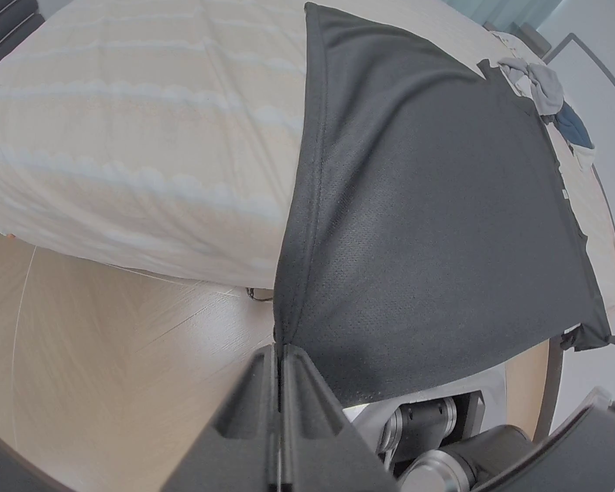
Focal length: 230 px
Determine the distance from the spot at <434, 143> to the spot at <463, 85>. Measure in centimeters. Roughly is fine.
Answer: A string stretched from the spot at <434, 143> to the spot at <463, 85> would measure 16 cm.
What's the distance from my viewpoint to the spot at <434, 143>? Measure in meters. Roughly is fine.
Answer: Relative to the camera, the spot at <434, 143> sits at a depth of 0.20 m.
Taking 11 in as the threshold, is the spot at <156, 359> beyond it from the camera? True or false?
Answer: True
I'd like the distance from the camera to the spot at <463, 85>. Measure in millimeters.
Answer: Relative to the camera, the spot at <463, 85> sits at a depth of 245 mm.
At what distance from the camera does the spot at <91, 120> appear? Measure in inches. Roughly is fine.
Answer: From where the picture was taken, the spot at <91, 120> is about 4 in away.
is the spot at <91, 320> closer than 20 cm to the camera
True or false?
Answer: False
